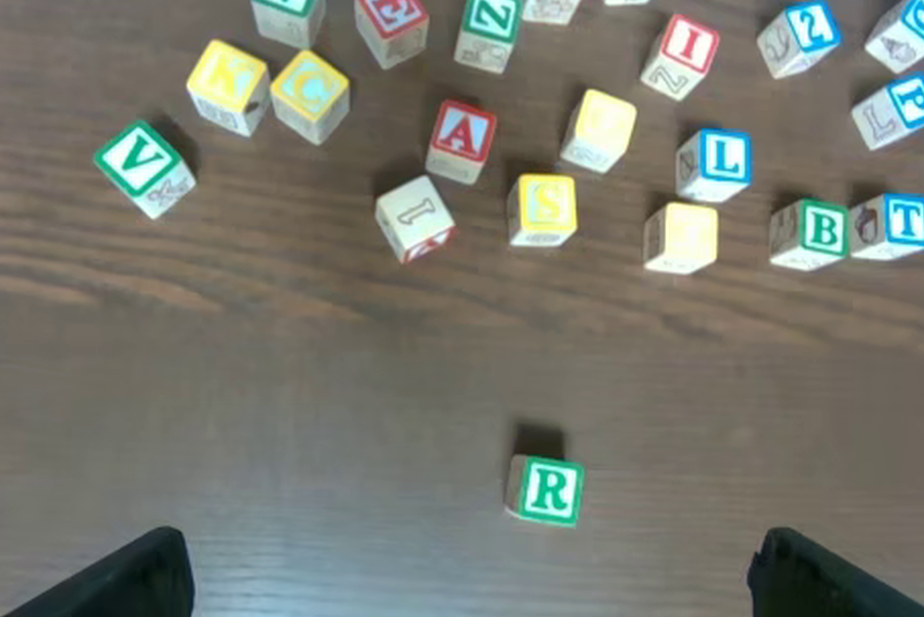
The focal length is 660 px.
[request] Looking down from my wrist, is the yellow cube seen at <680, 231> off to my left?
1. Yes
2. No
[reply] 2
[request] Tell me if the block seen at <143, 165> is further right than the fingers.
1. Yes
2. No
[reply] 2
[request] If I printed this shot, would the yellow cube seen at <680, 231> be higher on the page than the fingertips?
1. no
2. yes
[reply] 2
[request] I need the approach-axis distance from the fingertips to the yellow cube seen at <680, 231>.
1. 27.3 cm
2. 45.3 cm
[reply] 1
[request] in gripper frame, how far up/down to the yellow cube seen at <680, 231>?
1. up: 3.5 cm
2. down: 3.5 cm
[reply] 2
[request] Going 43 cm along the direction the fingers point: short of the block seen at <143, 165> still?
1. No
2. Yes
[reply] 1
